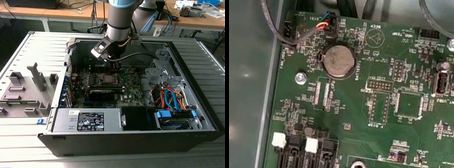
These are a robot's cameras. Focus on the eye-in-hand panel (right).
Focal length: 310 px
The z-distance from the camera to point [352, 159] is 7.7 in.
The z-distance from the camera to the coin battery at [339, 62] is 7.7 in.
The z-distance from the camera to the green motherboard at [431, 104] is 7.5 in.
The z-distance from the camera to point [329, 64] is 7.8 in.
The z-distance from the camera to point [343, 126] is 7.8 in.
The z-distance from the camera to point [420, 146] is 7.5 in.
